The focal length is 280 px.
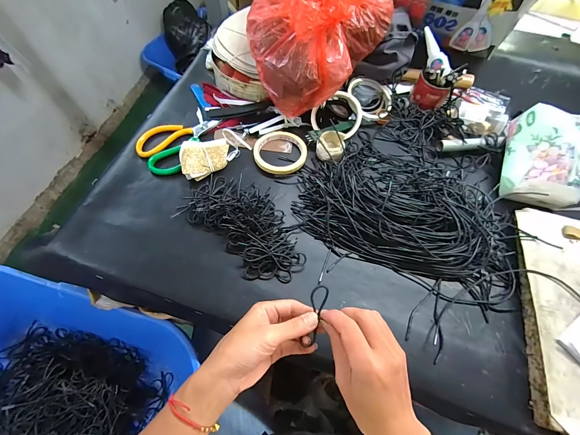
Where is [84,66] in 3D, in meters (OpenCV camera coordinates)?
(-0.879, -0.643, 1.168)

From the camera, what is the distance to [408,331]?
380mm

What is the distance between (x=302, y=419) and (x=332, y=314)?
32.57 inches

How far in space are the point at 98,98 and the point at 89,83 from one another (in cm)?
8.0

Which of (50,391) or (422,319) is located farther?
(50,391)

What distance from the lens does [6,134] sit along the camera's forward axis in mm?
979

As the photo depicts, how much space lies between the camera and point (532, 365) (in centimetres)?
36.4

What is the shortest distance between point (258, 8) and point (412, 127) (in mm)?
341

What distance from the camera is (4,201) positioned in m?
1.047

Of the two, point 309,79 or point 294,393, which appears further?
point 294,393

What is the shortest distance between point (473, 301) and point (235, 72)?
0.551 meters

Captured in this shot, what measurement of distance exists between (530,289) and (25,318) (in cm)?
90.5

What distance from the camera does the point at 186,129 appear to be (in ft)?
1.680

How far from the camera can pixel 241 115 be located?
0.536 m

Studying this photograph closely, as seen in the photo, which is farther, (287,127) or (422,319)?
(287,127)

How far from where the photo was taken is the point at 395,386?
0.241 m

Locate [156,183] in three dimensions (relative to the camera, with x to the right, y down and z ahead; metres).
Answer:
(-0.230, -0.058, 0.472)

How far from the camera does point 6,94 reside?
93.1 centimetres

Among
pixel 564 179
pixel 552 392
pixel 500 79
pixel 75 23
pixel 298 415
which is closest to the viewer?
pixel 552 392

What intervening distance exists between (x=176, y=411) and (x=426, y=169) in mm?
502

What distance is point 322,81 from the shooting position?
1.550 feet

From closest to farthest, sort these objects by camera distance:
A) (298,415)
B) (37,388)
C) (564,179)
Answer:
(564,179)
(37,388)
(298,415)

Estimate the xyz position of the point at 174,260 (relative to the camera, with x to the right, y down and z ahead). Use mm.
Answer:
(-176, 66, 417)
